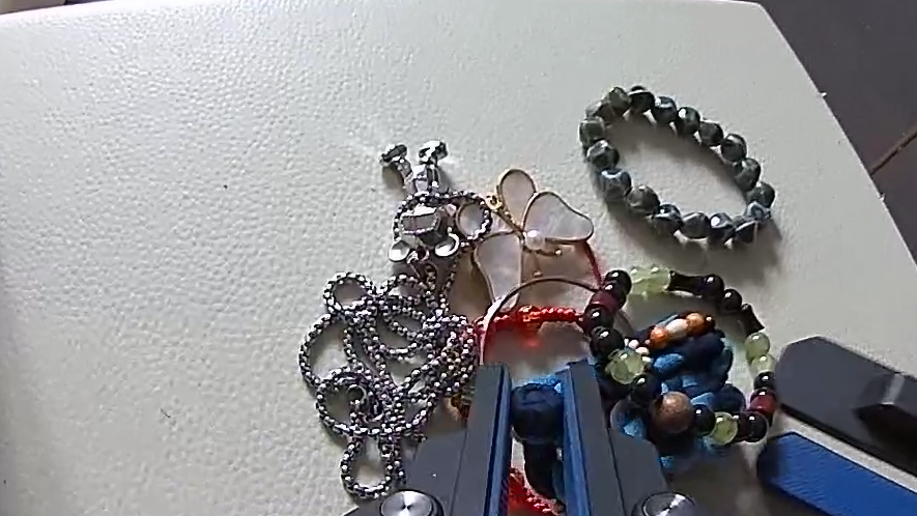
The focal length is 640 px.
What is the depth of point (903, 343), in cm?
20.5
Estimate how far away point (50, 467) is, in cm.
10.7
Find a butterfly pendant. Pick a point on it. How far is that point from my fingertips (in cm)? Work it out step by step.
Where the fingertips would meet: pixel (529, 386), depth ≈ 13.1 cm
Butterfly pendant: pixel (540, 235), depth ≈ 17.7 cm
Ahead = object depth - fingertip depth = 17.7 - 13.1 = 4.6 cm
Right of the fingertips ≈ 0.3 cm
Down from the fingertips ≈ -3.0 cm
Total distance = √(ahead² + right² + down²) = √(4.6² + 0.3² + (-3.0)²) = 5.5 cm
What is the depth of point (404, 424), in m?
0.14
